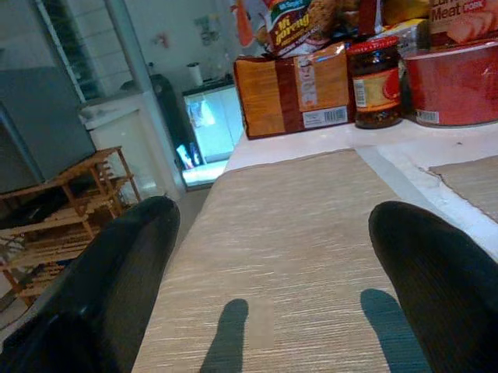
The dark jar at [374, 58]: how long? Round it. 11 centimetres
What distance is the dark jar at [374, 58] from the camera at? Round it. 39 centimetres
